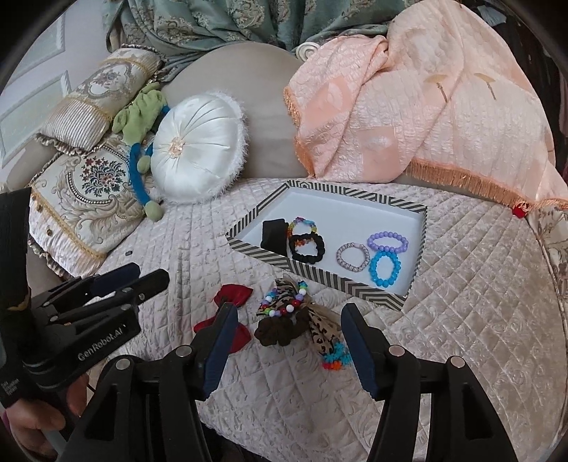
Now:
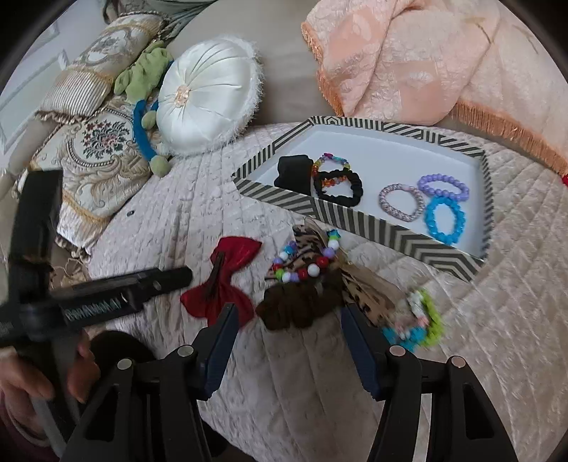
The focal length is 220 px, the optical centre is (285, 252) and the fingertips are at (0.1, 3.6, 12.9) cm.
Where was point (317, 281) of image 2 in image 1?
[292, 315]
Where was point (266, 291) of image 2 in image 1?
[259, 322]
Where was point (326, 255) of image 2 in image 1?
[298, 299]
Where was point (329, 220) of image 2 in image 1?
[300, 273]
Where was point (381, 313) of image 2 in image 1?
[333, 334]
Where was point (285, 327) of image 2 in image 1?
[273, 344]
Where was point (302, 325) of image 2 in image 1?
[284, 343]
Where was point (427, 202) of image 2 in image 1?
[372, 255]
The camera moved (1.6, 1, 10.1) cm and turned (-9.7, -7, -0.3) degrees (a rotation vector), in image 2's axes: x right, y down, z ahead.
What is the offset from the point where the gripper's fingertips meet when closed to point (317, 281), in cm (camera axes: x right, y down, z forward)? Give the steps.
Same point in image 1: (292, 315)
Lens distortion: small
Corrected for the turn = (292, 315) rotated by (9.7, 7, 0.3) degrees = (318, 277)
Parallax in y = 277 - 281 = -4 px, too small to triangulate
Depth by eye ≈ 17.5 cm
Right of the camera = (x - centre x) · depth / focal length = (317 - 285) · 17.5 / 220 = 2.5 cm
Down from the camera = (y - centre y) · depth / focal length = (281 - 252) · 17.5 / 220 = 2.3 cm
From the fingertips = (right, down, depth) - fingertips = (2.5, 2.3, 17.5) - (0.1, 3.6, 12.9) = (2.4, -1.3, 4.6) cm
Between the fingers? no
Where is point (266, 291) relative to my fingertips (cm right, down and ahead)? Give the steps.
Same point in image 1: (259, 322)
Lens distortion: too large to triangulate
Depth by eye ≈ 17.2 cm
Right of the camera = (x - centre x) · depth / focal length = (266 - 285) · 17.2 / 220 = -1.5 cm
Down from the camera = (y - centre y) · depth / focal length = (291 - 252) · 17.2 / 220 = 3.0 cm
From the fingertips = (right, down, depth) - fingertips = (-1.5, 3.0, 17.2) - (0.1, 3.6, 12.9) = (-1.6, -0.6, 4.3) cm
Between the fingers? no
